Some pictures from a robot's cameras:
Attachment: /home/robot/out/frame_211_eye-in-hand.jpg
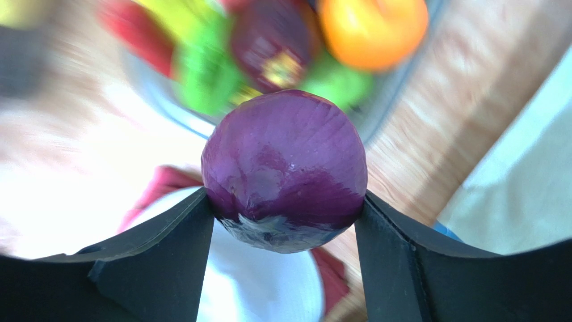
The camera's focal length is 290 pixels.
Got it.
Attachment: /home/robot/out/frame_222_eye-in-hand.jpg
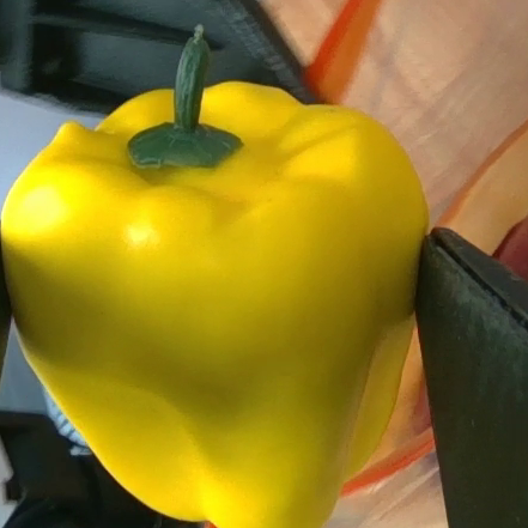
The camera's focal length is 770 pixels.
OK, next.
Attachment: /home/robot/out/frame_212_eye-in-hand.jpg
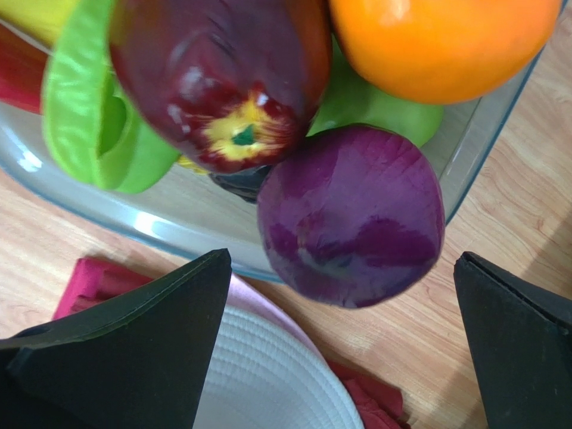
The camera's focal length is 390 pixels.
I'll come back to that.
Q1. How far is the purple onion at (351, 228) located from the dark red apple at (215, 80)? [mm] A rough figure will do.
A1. 64

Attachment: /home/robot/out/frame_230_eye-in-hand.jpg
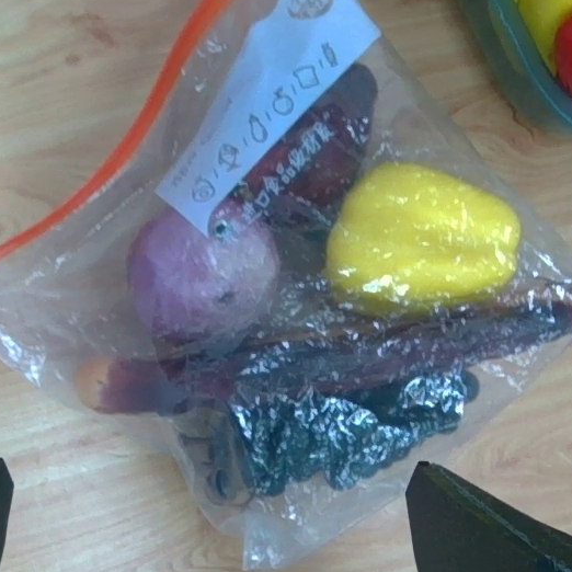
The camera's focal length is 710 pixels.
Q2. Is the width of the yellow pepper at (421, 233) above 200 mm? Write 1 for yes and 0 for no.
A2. 0

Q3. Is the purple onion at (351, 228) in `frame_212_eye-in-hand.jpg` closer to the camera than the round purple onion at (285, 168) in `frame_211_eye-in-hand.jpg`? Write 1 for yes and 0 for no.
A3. 0

